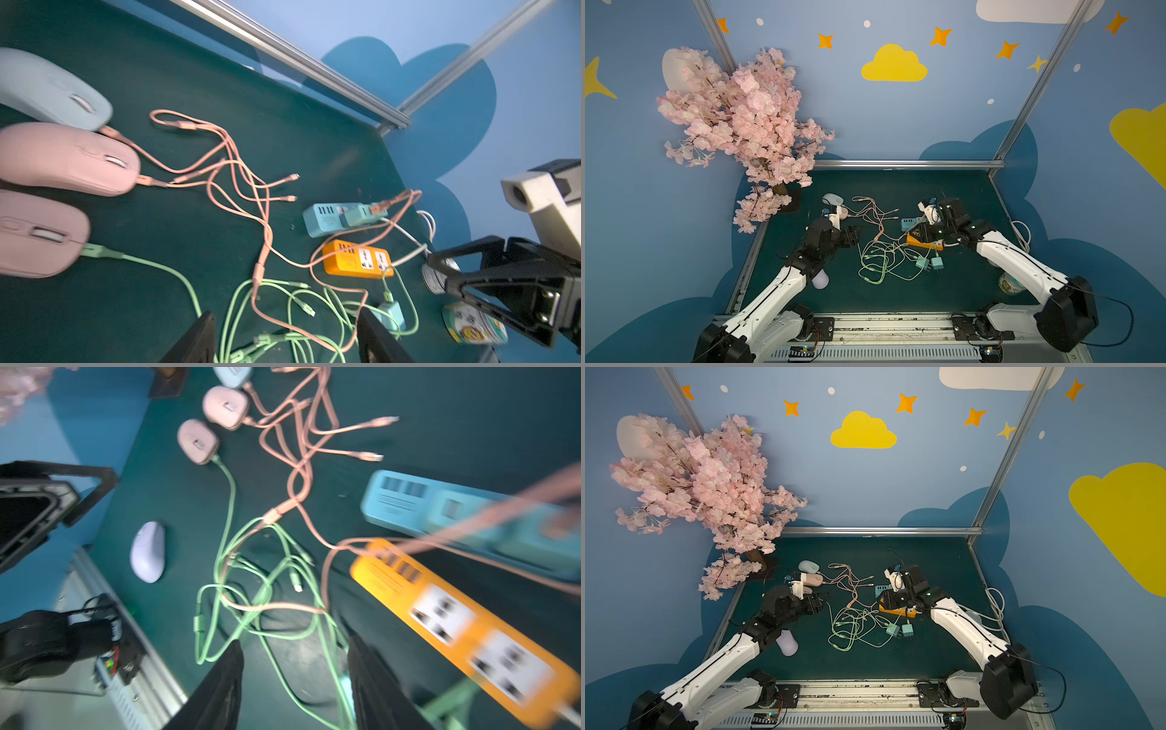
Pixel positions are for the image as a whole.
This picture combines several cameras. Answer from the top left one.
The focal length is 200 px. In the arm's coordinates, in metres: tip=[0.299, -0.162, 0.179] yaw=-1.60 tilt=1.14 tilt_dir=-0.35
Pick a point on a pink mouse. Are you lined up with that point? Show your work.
Pink mouse: at (67, 160)
Going straight down, the gripper lands at: (198, 325)
Error right in the picture ≈ -0.150 m
Error up in the picture ≈ 0.118 m
Picture right, in the arm's axes = (cos(yaw), sin(yaw)) = (cos(-1.60), sin(-1.60)) = (-0.029, -1.000)
Picture up, in the arm's axes = (-sin(yaw), cos(yaw)) = (1.000, -0.029)
Move = error right × picture right + error up × picture up = -0.150 × (-0.029, -1.000) + 0.118 × (1.000, -0.029) = (0.122, 0.147) m
New position = tip + move = (0.299, -0.162) + (0.122, 0.147) = (0.421, -0.015) m
Length of the move = √(0.122² + 0.147²) = 0.191 m
Lined up (within 0.02 m)? 0.191 ≥ 0.02, so no
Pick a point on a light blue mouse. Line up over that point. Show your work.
Light blue mouse: at (46, 90)
Going straight down, the gripper lands at: (198, 325)
Error right in the picture ≈ -0.195 m
Error up in the picture ≈ 0.187 m
Picture right, in the arm's axes = (cos(yaw), sin(yaw)) = (cos(-1.60), sin(-1.60)) = (-0.029, -1.000)
Picture up, in the arm's axes = (-sin(yaw), cos(yaw)) = (1.000, -0.029)
Move = error right × picture right + error up × picture up = -0.195 × (-0.029, -1.000) + 0.187 × (1.000, -0.029) = (0.193, 0.190) m
New position = tip + move = (0.299, -0.162) + (0.193, 0.190) = (0.492, 0.028) m
Length of the move = √(0.193² + 0.190²) = 0.271 m
Lined up before the move (within 0.02 m)? 0.271 ≥ 0.02, so no
